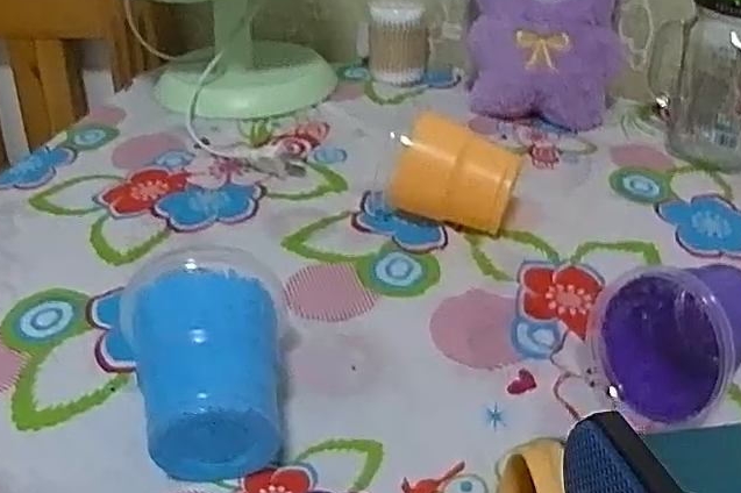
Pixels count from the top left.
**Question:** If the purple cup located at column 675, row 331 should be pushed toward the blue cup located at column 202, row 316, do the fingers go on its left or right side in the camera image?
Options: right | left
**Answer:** right

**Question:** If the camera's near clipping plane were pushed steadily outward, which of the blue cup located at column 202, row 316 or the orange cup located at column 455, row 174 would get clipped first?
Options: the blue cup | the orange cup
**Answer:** the blue cup

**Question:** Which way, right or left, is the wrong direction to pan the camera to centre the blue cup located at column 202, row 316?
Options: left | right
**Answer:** right

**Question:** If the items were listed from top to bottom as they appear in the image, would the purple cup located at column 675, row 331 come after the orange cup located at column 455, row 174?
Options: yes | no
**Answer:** yes

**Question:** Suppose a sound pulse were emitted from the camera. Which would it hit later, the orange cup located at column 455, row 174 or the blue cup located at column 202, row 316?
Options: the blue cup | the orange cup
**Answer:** the orange cup

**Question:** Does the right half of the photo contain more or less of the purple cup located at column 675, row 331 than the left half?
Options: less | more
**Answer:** more

